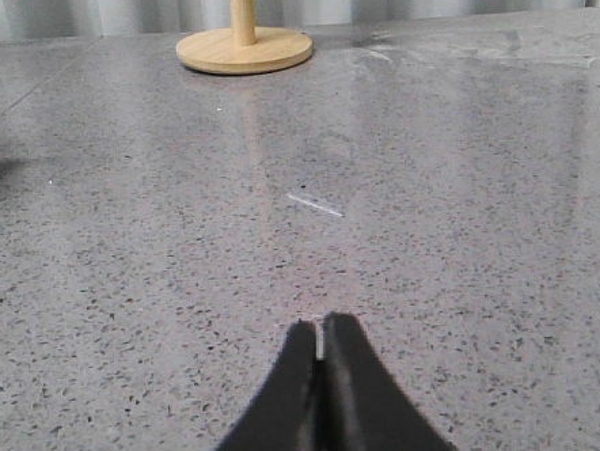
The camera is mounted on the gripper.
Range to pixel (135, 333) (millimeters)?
I'd say 269 mm.
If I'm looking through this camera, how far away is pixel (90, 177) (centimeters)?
The camera is 40.5 cm from pixel (90, 177).
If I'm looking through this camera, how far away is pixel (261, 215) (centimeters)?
About 34.8 cm.
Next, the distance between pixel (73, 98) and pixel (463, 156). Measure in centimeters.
Around 32.2 cm, point to point.
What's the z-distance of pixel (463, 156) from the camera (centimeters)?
Roughly 39.9 cm from the viewpoint.
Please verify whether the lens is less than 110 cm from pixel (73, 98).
Yes
